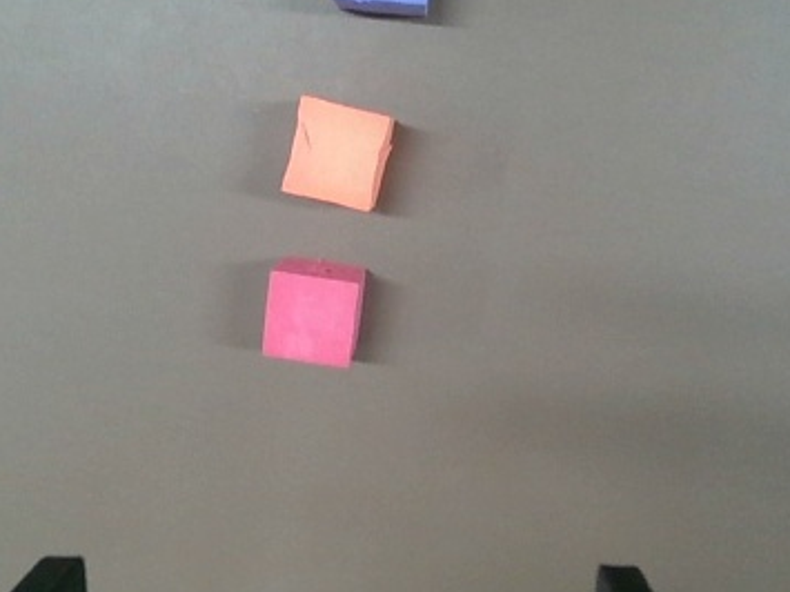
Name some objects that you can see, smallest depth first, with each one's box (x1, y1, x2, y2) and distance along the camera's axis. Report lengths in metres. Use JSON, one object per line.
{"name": "orange cube", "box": [283, 96, 394, 211], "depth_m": 0.555}
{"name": "pink cube", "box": [263, 258, 367, 369], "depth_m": 0.574}

